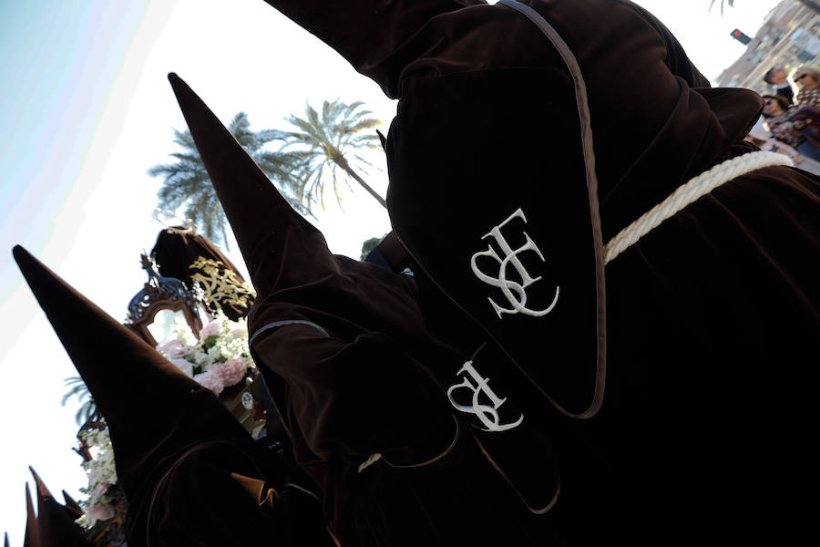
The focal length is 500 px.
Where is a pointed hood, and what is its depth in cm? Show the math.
Pixel: (294, 248)
Opposite edges: (169, 76), (412, 346)
Size in the image = √((412 - 169)² + (346 - 76)²) = 363 px
True size ≈ 94.1 cm
Depth = focal length · true size / size in the image = 500 · 94.1 / 363 = 129.6 cm
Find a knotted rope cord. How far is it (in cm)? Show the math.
Pixel: (690, 197)
Opposite edges: (604, 248), (777, 153)
Size in the image = √((777 - 604)² + (248 - 153)²) = 197 px
True size ≈ 27.3 cm
Depth = focal length · true size / size in the image = 500 · 27.3 / 197 = 69.3 cm
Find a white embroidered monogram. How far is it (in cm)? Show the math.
Pixel: (502, 279)
Opposite edges: (498, 224), (525, 314)
Size in the image = √((525 - 498)² + (314 - 224)²) = 94 px
True size ≈ 12.9 cm
Depth = focal length · true size / size in the image = 500 · 12.9 / 94 = 68.6 cm
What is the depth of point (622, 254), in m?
0.702
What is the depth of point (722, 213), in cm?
68.0
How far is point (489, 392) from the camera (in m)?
0.880
